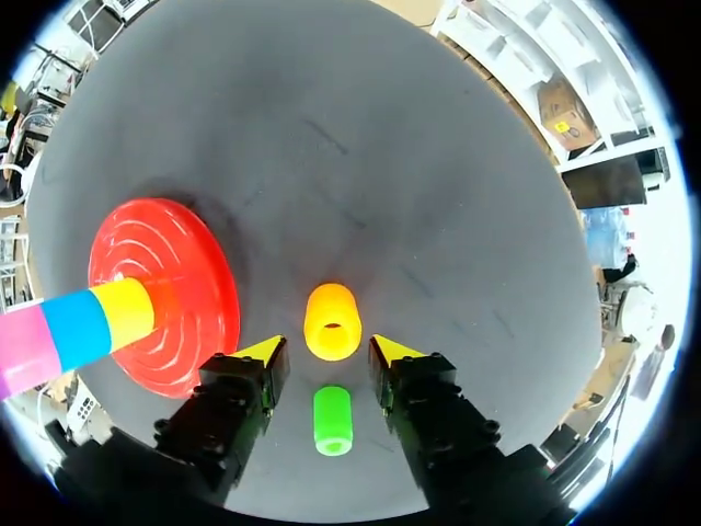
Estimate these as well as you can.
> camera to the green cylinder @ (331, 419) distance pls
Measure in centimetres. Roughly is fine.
13
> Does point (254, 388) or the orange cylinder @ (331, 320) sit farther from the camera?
orange cylinder @ (331, 320)
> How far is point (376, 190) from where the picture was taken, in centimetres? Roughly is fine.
15
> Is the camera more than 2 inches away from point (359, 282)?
Yes.
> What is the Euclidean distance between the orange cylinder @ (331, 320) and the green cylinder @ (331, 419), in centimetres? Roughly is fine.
8
